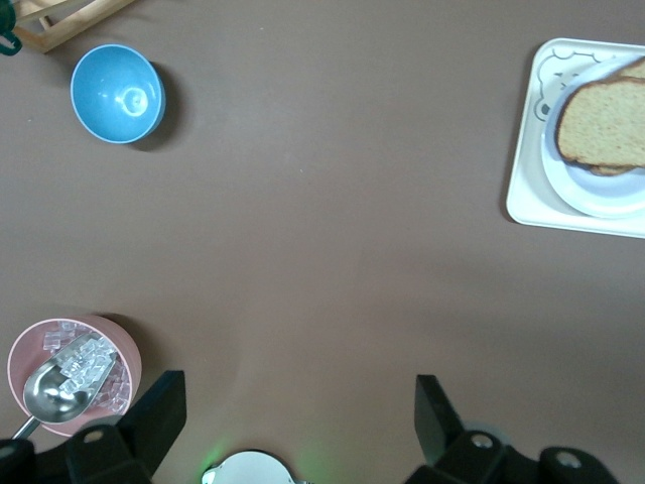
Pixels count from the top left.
So how far is the surface at (233,218) from the surface at (234,349)? I need it in mm. A rough figure will do. Tell me briefly.
About 226 mm, straight-line.
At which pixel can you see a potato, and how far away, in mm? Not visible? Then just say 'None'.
None
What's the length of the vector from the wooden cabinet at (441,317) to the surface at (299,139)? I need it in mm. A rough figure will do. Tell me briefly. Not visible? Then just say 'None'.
None
At which pixel can you see a plate, and how far away, in mm? Not visible? Then just say 'None'.
(595,192), 589 mm
